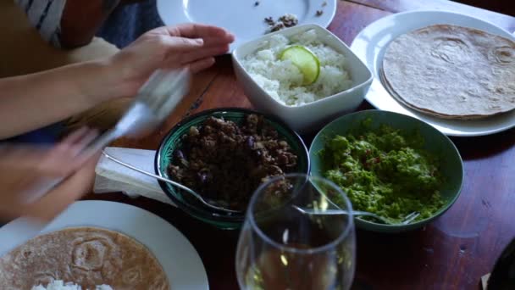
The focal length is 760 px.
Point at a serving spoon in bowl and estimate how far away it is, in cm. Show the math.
Location: (174, 184)
Edges: (102, 152), (242, 213)
Size in the image = sqrt((242 - 102)^2 + (213 - 152)^2) = 153 px
Physical size: about 14.1 cm
Depth = focal length * physical size / size in the image = 760 * 14.1 / 153 = 70.0 cm
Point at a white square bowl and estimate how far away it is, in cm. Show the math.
Location: (313, 108)
Edges: (237, 76), (368, 90)
Size in the image = sqrt((368 - 237)^2 + (90 - 76)^2) = 132 px
Physical size: about 13.8 cm
Depth = focal length * physical size / size in the image = 760 * 13.8 / 132 = 79.5 cm
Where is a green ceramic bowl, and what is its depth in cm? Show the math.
Location: (407, 125)
Edges: (323, 129), (462, 181)
Size in the image = sqrt((462 - 323)^2 + (181 - 129)^2) = 148 px
Physical size: about 15.0 cm
Depth = focal length * physical size / size in the image = 760 * 15.0 / 148 = 77.0 cm
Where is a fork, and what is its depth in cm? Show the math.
Location: (134, 116)
Edges: (25, 201), (188, 74)
Size in the image = sqrt((188 - 25)^2 + (201 - 74)^2) = 207 px
Physical size: about 21.2 cm
Depth = focal length * physical size / size in the image = 760 * 21.2 / 207 = 77.8 cm
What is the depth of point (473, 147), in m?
0.81
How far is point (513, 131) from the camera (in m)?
0.83
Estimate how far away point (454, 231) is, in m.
0.73
